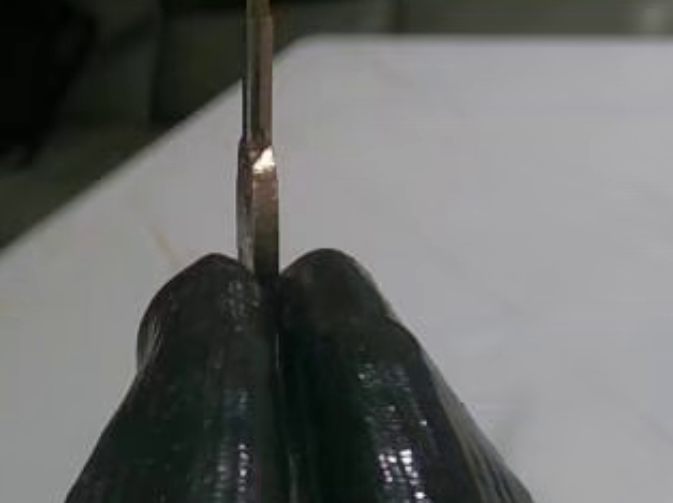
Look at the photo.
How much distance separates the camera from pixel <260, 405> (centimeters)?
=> 6.8
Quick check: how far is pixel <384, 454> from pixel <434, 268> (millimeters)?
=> 352
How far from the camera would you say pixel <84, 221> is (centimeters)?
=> 50.3
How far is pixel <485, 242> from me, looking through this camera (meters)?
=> 0.431
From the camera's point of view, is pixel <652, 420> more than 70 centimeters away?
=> no
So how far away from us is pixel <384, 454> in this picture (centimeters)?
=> 6.5
